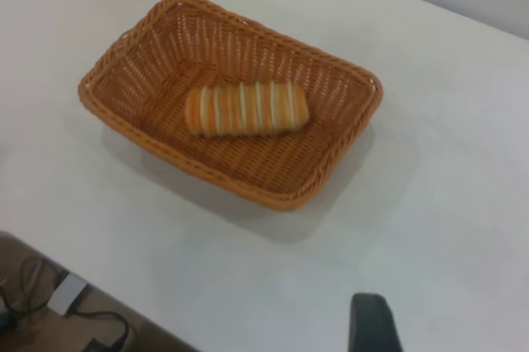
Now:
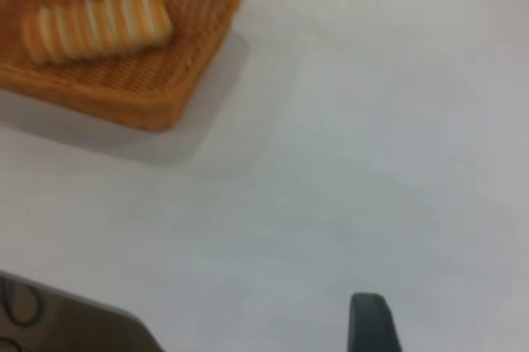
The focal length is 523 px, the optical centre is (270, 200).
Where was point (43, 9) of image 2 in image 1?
[205, 91]
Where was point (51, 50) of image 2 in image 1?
[205, 126]
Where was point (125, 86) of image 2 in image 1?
[261, 164]
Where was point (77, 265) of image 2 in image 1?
[201, 323]
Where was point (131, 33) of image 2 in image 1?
[273, 120]
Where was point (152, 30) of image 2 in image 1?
[292, 120]
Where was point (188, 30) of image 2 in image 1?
[322, 117]
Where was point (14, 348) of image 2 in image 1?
[122, 323]
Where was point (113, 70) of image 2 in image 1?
[253, 147]
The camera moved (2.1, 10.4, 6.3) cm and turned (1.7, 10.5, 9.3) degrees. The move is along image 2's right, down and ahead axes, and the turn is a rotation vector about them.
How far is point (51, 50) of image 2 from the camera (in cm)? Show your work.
Match in image 1: (205, 126)
Lens distortion: small
Corrected for the turn = (205, 126) rotated by (-1.7, -10.5, -9.3) degrees = (95, 159)
Shift in y = 159 − 50 = 109 px
Pixels from centre = 159 − 200 = -41 px
Depth = (focal length × move down − pixels from centre × move ahead) / shift = (523 × 10.4 − (-41) × 6.3) / 109 = (5439.2 − (-258.3)) / 109 = 5697.5 / 109 = 52.3 cm
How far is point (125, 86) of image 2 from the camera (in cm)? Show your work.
Match in image 1: (261, 164)
Lens distortion: small
Corrected for the turn = (261, 164) rotated by (-1.7, -10.5, -9.3) degrees = (160, 189)
Shift in y = 189 − 86 = 103 px
Pixels from centre = 189 − 200 = -11 px
Depth = (focal length × move down − pixels from centre × move ahead) / shift = (523 × 10.4 − (-11) × 6.3) / 103 = (5439.2 − (-69.3)) / 103 = 5508.5 / 103 = 53.5 cm
